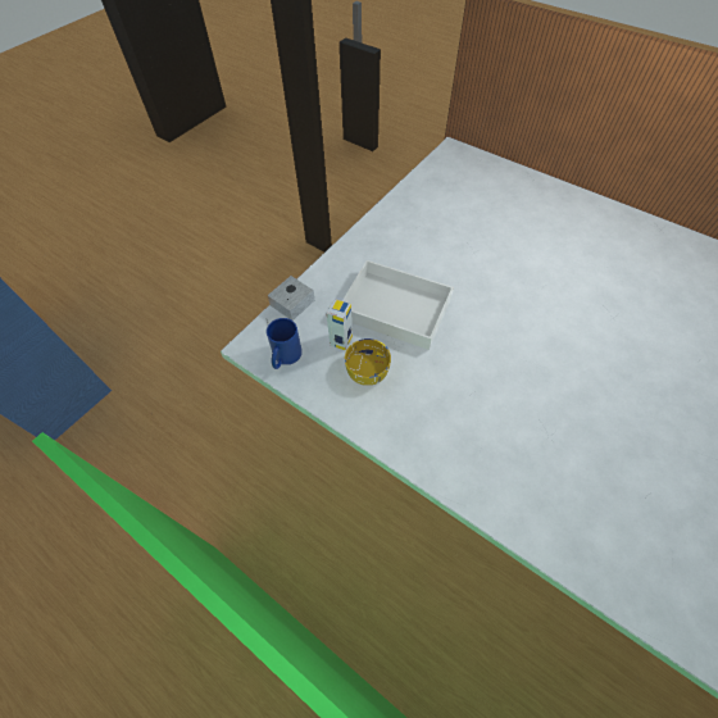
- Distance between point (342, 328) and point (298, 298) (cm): 17.5
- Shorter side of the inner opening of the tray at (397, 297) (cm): 15.7
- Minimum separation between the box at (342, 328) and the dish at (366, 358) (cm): 1.7
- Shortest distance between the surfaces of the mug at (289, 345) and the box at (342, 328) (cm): 6.6
